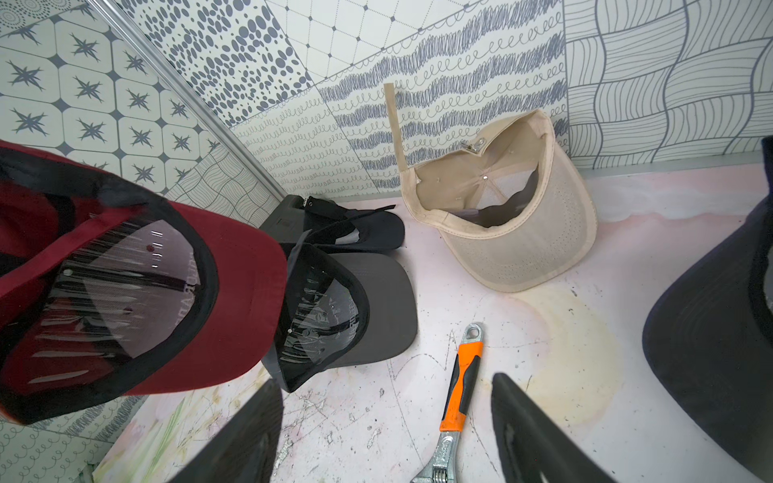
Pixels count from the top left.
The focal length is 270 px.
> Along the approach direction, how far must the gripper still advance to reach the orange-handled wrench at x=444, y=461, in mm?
That'd be 91 mm.
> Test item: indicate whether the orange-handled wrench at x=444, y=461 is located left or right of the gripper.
Easy: right.
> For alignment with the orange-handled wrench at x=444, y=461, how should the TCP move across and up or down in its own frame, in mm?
Move the gripper 62 mm to the right and 232 mm down.
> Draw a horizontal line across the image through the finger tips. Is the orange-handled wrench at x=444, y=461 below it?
Yes.
